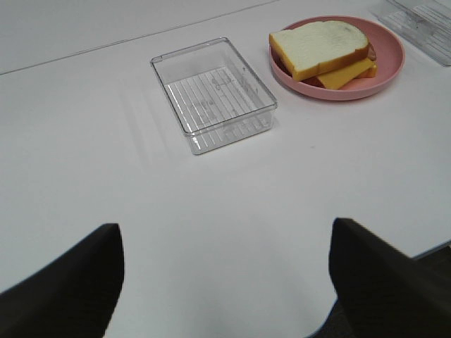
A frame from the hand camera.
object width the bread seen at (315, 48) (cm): 13
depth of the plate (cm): 57
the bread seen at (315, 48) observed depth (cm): 53
